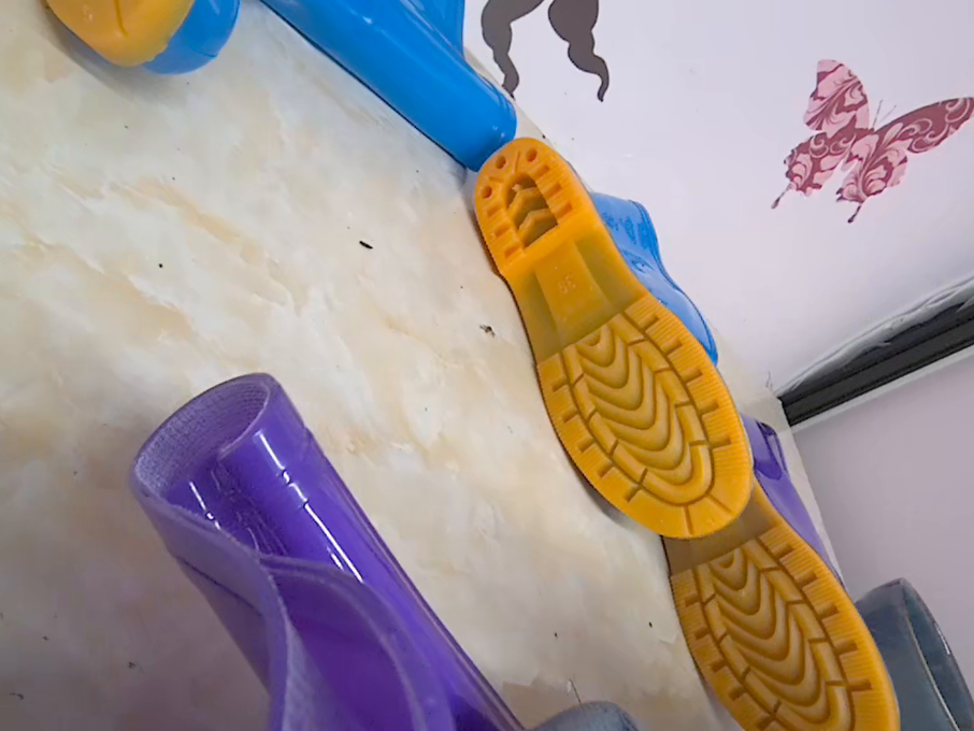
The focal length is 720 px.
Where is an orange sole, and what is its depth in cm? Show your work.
Location: (635, 392)
Edges: (476, 185), (725, 524)
Size in pixels = √((725 - 476)² + (524 - 185)²) = 421 px
Real size ≈ 23.4 cm
Depth = focal length × real size / size in pixels = 720 × 23.4 / 421 = 40.0 cm
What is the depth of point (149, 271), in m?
0.243
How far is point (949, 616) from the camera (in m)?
0.735
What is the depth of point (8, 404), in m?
0.188
